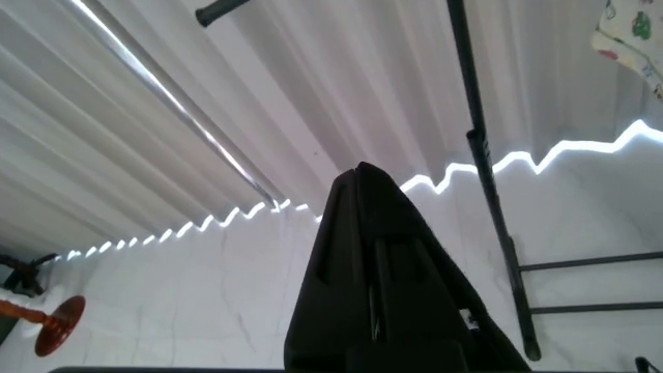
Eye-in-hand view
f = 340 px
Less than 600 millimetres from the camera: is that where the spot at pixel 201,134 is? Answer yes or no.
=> no
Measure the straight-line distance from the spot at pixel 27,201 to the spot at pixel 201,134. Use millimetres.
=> 1474 millimetres
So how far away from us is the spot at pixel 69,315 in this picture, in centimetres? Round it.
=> 221 centimetres
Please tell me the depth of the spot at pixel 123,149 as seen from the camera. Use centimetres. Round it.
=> 160 centimetres
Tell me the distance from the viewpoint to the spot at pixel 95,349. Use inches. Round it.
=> 76 inches
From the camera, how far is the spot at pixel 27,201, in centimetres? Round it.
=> 207 centimetres
